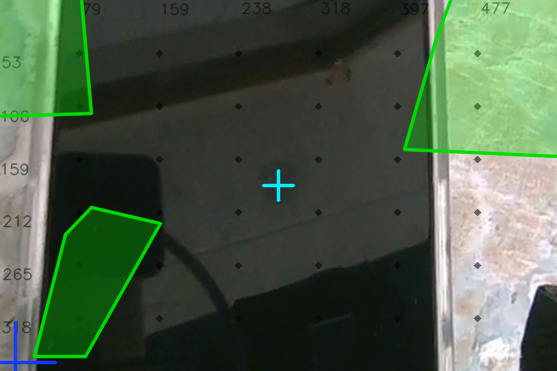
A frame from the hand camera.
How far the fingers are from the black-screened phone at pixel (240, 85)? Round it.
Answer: 4 centimeters
